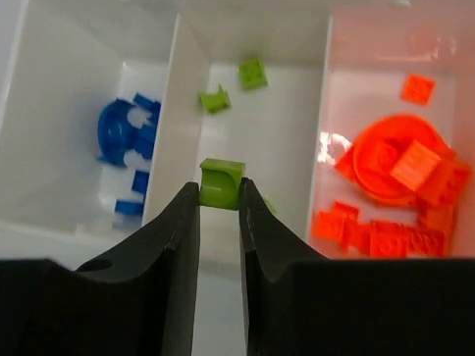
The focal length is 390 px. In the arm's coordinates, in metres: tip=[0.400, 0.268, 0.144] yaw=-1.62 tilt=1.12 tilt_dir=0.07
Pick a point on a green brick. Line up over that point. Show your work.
Green brick: at (222, 177)
Spot straight below the gripper: (221, 189)
Offset right in the image ≈ 0.005 m
Offset up in the image ≈ 0.002 m
Image right, in the arm's axes = (cos(yaw), sin(yaw)) = (cos(-1.62), sin(-1.62)) = (-0.049, -0.999)
Image up, in the arm's axes = (-sin(yaw), cos(yaw)) = (0.999, -0.049)
Move = offset right × image right + offset up × image up = 0.005 × (-0.049, -0.999) + 0.002 × (0.999, -0.049) = (0.002, -0.005) m
Goal = tip + move = (0.400, 0.268) + (0.002, -0.005) = (0.402, 0.263) m
Length of the move = √(0.002² + (-0.005)²) = 0.005 m
Lined up before the move (within 0.02 m)? 0.005 < 0.02, so yes
